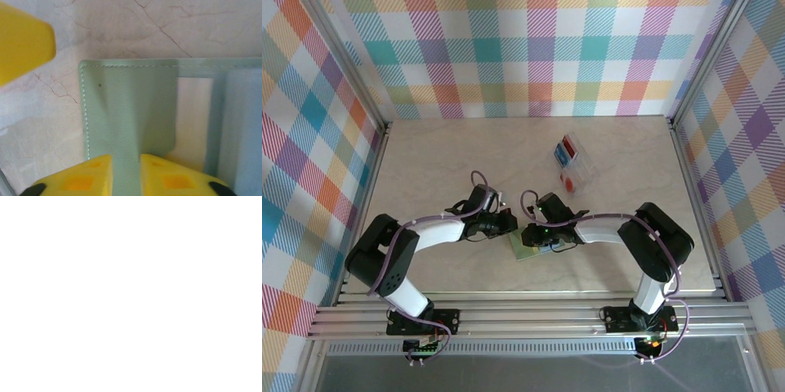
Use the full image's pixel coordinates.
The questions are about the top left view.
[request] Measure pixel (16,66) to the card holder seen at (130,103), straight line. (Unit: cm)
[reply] The distance is about 5.6 centimeters.
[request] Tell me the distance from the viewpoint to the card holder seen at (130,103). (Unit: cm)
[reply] Depth: 9.9 centimeters.
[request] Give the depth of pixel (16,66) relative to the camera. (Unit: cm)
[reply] Maybe 6.2 centimeters.
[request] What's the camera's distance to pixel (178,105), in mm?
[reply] It's 86 millimeters away.
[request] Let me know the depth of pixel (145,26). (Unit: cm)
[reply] Maybe 9.2 centimeters.
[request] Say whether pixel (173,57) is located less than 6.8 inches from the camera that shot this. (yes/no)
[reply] Yes
